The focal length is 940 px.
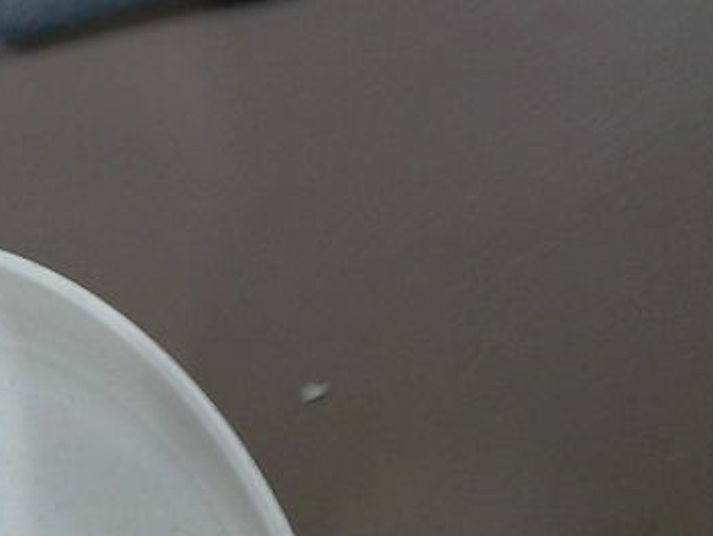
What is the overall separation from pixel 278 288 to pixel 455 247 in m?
0.053

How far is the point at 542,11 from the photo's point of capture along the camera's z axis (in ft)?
0.869

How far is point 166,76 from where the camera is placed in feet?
0.958

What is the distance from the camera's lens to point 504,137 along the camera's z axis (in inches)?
10.37

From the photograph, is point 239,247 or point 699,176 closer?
point 699,176

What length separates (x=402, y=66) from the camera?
273 millimetres

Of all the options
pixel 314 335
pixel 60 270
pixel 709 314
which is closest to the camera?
pixel 709 314

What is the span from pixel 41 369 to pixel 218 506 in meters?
0.048

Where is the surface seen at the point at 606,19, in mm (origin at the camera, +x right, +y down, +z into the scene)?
(66, -66, 260)

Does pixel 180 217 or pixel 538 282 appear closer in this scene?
pixel 538 282

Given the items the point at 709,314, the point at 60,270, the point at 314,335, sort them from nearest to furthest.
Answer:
1. the point at 709,314
2. the point at 314,335
3. the point at 60,270

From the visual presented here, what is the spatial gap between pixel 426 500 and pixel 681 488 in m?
0.064

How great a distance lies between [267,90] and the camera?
0.283 metres

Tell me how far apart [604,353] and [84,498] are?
0.137 m

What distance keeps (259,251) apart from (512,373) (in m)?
0.080

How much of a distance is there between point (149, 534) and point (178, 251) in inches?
4.64

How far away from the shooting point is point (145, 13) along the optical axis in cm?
29.6

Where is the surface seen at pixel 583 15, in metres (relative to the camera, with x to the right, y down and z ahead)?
(0.061, -0.068, 0.262)

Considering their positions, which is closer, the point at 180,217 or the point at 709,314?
the point at 709,314

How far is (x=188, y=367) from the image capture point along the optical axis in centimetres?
27.9

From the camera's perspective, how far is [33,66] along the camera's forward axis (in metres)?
0.305

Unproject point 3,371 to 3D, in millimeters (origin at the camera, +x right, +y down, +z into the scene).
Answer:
(-75, 22, 194)

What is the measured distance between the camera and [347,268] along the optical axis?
0.886ft
